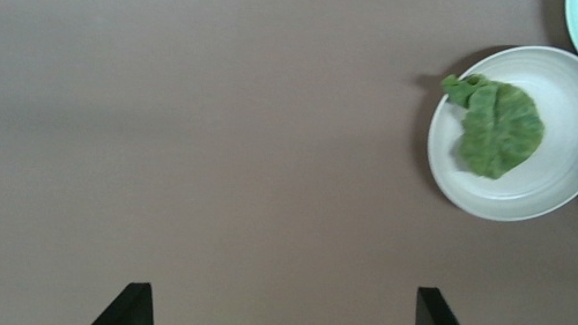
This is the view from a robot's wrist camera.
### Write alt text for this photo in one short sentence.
A green leaf rests on a round white dish at the right of a mostly bare surface, with dark gripper tips at the bottom edge.

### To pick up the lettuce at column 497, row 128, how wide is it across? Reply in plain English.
The span of the lettuce at column 497, row 128 from edge to edge is 8.2 centimetres.

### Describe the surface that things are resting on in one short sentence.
It is a plain, smooth, greyish-brown surface.

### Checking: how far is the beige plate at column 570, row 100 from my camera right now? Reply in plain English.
Looking through the camera, the beige plate at column 570, row 100 is about 48.7 centimetres away.

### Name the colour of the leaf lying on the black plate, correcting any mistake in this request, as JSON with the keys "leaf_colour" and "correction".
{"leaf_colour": "green", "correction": "The plate under the leaf is white, not black."}

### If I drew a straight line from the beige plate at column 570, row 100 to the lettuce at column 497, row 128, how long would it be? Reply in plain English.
The real-world distance between the beige plate at column 570, row 100 and the lettuce at column 497, row 128 is approximately 8.6 centimetres.

